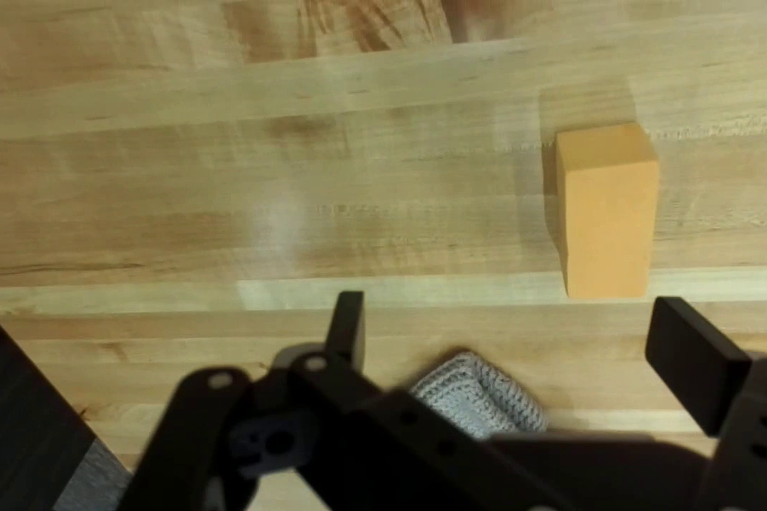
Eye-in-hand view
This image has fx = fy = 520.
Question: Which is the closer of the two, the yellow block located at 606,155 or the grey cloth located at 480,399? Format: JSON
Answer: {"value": "yellow block"}

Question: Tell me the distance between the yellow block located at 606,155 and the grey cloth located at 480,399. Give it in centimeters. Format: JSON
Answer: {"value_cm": 17.0}

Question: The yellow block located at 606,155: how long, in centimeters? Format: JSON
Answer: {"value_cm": 7.9}

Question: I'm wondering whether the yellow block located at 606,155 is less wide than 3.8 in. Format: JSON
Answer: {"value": true}

